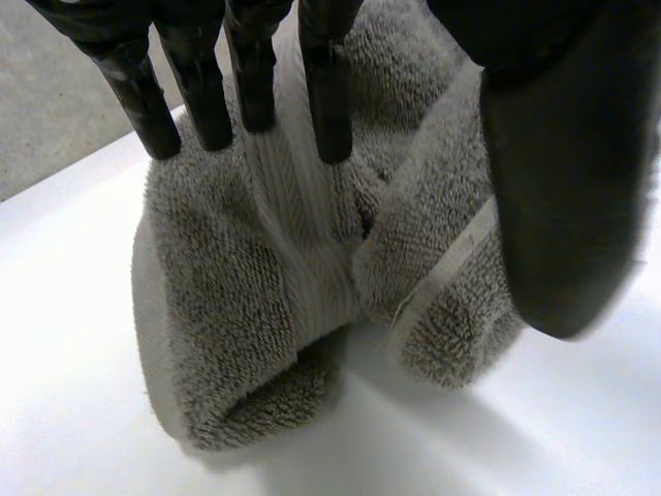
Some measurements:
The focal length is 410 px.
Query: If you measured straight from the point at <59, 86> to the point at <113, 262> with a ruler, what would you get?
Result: Close to 0.357 metres.
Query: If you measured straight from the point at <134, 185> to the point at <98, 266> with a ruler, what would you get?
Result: Close to 0.139 metres.
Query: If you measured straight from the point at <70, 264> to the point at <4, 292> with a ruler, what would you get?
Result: Close to 0.063 metres.
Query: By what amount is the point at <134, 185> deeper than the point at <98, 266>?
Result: The point at <134, 185> is 0.103 metres farther back.
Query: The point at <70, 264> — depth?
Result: About 0.391 metres from the camera.
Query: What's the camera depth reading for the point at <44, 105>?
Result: Around 0.563 metres.
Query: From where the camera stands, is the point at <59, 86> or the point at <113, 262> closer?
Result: The point at <113, 262>, it seems.
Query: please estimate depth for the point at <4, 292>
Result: 0.381 metres.
